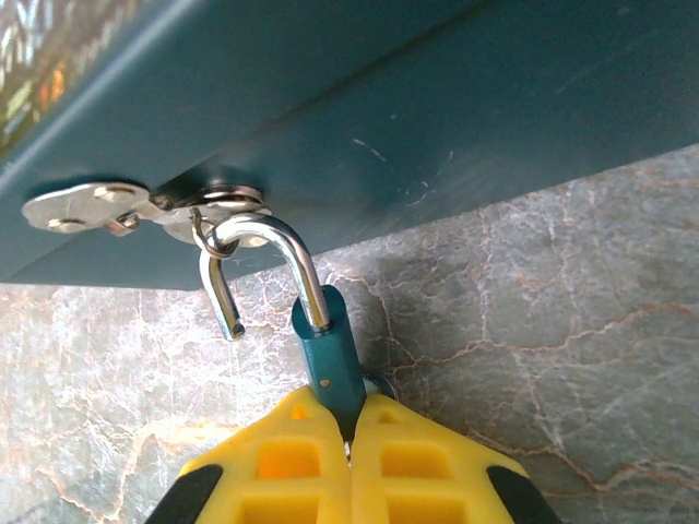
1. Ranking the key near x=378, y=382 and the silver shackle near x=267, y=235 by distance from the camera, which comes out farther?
The key
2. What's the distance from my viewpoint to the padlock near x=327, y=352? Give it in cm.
8 cm
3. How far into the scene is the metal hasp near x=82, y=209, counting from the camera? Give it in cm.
6 cm
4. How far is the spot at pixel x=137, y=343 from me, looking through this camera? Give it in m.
0.18 m
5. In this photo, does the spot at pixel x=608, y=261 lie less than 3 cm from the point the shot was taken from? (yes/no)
No
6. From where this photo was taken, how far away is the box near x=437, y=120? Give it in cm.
6 cm
